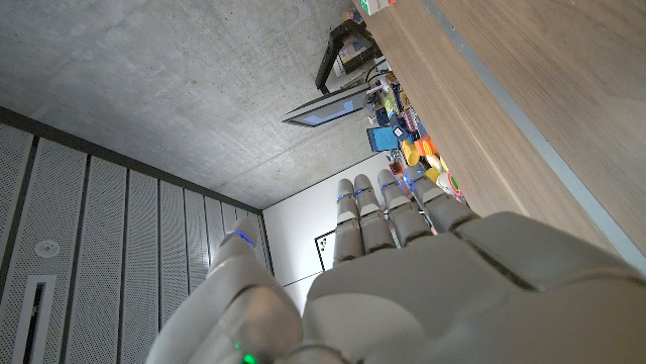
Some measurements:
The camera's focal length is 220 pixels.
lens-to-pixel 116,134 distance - 1.3m
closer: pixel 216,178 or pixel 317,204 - Pixel 216,178
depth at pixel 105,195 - 1.3m
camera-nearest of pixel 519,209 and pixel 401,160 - Pixel 519,209
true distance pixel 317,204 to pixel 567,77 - 2.5m
